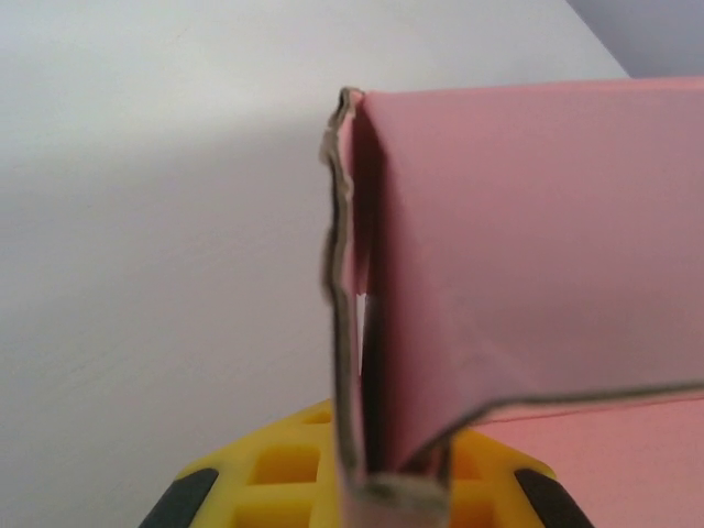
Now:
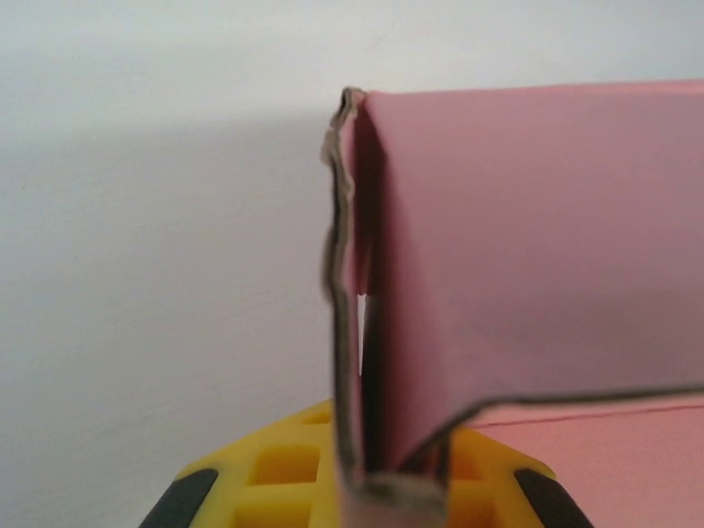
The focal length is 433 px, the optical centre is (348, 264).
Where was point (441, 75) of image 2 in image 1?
[268, 63]
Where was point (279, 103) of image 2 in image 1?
[61, 106]
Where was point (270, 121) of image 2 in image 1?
[50, 130]
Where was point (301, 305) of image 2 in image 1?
[140, 369]
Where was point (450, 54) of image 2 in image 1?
[274, 39]
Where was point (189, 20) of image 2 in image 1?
out of view
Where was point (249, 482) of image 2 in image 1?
on the gripper
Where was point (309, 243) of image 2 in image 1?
[137, 284]
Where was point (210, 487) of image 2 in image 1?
on the gripper
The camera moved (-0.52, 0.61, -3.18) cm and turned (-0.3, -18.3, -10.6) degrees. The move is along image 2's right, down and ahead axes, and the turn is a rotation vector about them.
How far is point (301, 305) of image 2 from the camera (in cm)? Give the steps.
Same point in image 1: (140, 369)
Lens distortion: small
Corrected for the turn = (140, 369) rotated by (0.3, 18.3, 10.6) degrees = (278, 332)
Disparity in y = 332 - 305 = 27 px
Pixels from centre = 332 - 264 = 68 px
Depth = (focal length × move down - pixels from centre × move ahead) / disparity = (433 × 0.61 - 68 × (-3.18)) / 27 = (264.13 - (-216.24)) / 27 = 480.37 / 27 = 17.8 cm
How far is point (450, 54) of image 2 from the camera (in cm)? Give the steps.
Same point in image 1: (274, 39)
Lens distortion: small
Corrected for the turn = (274, 39) rotated by (0.3, 18.3, 10.6) degrees = (456, 36)
Disparity in y = 36 - 54 = -18 px
Pixels from centre = 36 - 264 = -228 px
Depth = (focal length × move down - pixels from centre × move ahead) / disparity = (433 × 0.61 - (-228) × (-3.18)) / (-18) = (264.13 - 725.04) / (-18) = -460.91 / (-18) = 25.6 cm
